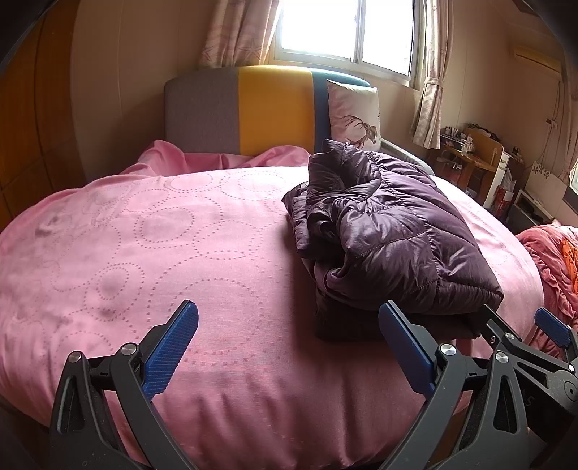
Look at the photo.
Find the distance between the pink bedspread at pixel (145, 253) and the camera. Give it in centimetres. Just the number.
27.9
